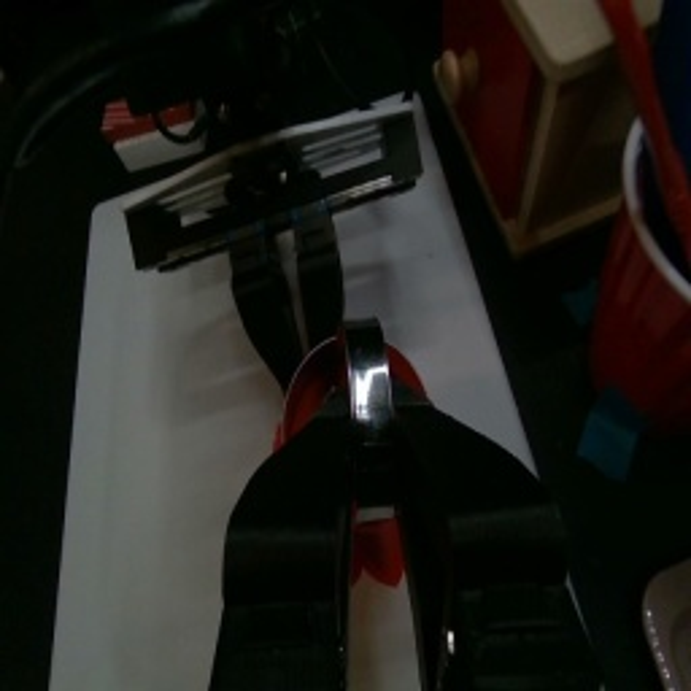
In this picture, how far from the camera is point column 435, row 166? In m, please.
Roughly 0.318 meters.
For this photo, is point column 384, row 300 or point column 39, row 290 closer to the camera?
Point column 384, row 300.
What distance separates point column 109, row 449 from the camera? In m, please.
Roughly 0.281 meters.
What's the straight distance from point column 109, row 449 over to point column 435, row 166? In m, please.
Roughly 0.277 meters.
Give the depth of point column 76, row 608 relative to the camera. In m, please.
Roughly 0.246 meters.
What's the straight distance from point column 76, row 608 over to point column 141, row 546? In m, please.
Roughly 0.044 meters.
Compared with point column 141, row 546, is point column 403, row 662 closer to the camera? Reply YES or NO.
YES.
